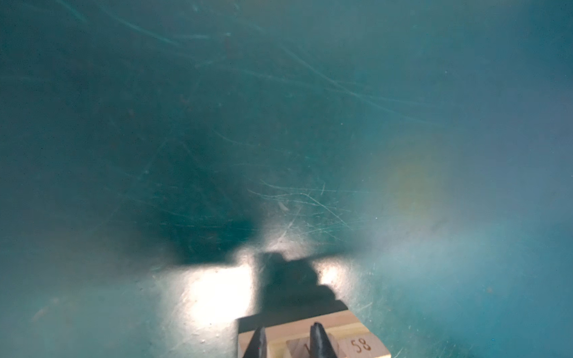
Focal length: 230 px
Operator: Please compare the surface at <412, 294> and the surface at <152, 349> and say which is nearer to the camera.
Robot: I'd say the surface at <152, 349>.
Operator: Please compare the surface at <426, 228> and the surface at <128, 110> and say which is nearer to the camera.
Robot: I'd say the surface at <128, 110>.
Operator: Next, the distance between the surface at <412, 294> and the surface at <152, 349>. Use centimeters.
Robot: ~17.3 centimetres
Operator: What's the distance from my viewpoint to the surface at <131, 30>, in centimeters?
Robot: The depth is 8.3 centimetres.
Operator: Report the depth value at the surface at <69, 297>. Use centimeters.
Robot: Approximately 8.8 centimetres.
